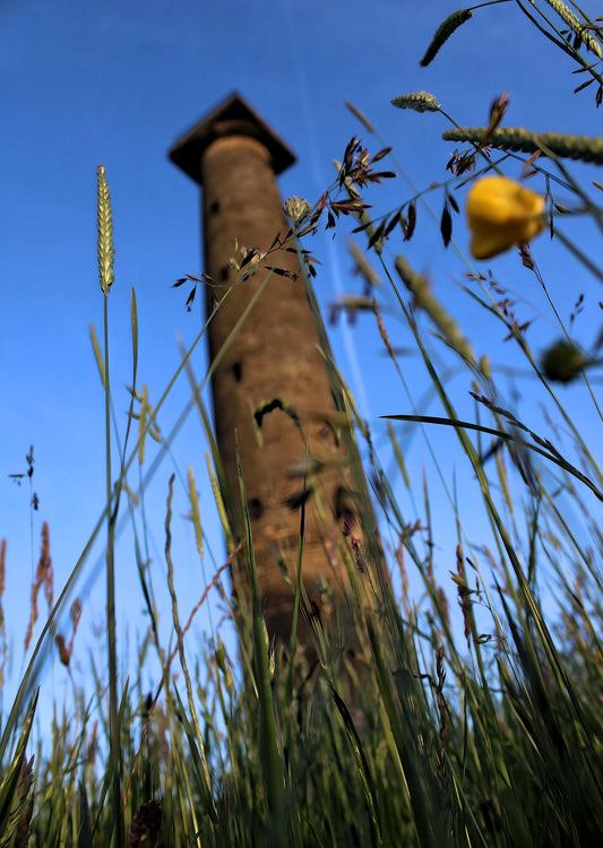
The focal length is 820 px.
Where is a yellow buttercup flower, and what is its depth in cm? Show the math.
Position in the image: (502, 215)
Endpoints: (471, 244), (533, 191)
Span in pixels = √((533 − 471)² + (244 − 191)²) = 82 px
Physical span ≈ 2.1 cm
Distance from the camera = focal length × physical span ÷ span in pixels = 820 × 2.1 ÷ 82 = 21.0 cm
